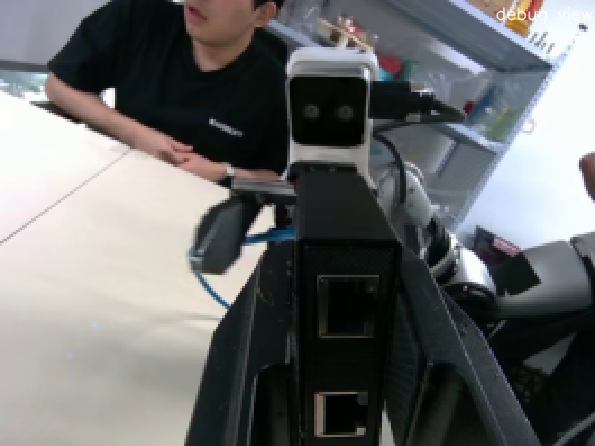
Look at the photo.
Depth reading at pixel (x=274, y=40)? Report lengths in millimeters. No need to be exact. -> 930 mm
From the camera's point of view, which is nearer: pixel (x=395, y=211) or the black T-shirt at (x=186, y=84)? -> pixel (x=395, y=211)
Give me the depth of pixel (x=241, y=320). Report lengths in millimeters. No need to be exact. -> 71 mm
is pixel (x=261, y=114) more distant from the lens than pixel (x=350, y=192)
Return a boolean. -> true
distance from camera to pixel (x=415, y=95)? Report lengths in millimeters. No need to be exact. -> 184 mm
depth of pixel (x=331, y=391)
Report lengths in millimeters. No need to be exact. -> 79 mm
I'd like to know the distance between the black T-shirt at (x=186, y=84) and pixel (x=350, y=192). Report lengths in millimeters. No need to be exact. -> 845 mm
